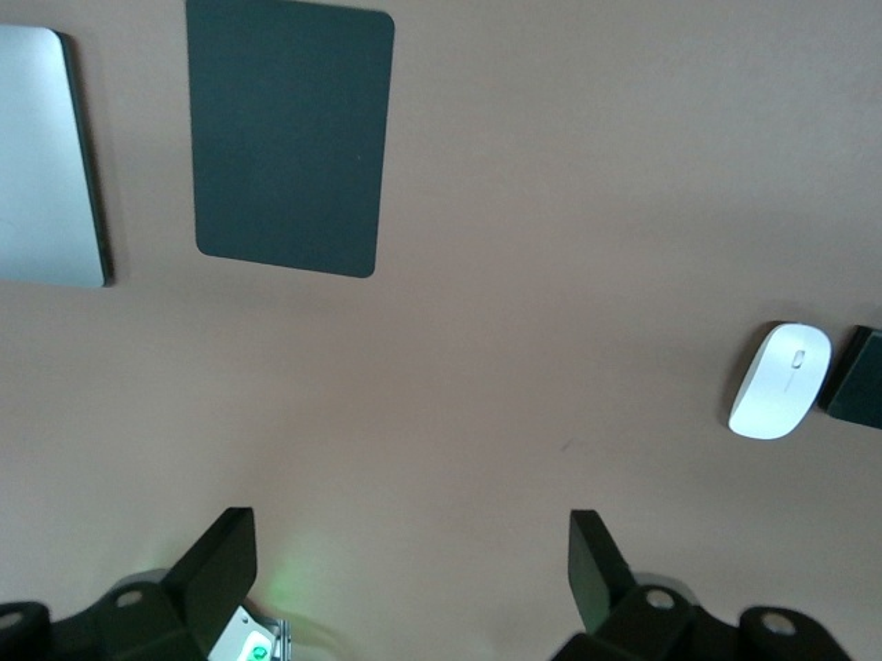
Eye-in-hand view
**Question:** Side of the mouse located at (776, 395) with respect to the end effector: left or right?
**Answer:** Right

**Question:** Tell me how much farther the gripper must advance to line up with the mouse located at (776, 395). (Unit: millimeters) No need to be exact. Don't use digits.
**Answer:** Two hundred ninety-two millimetres

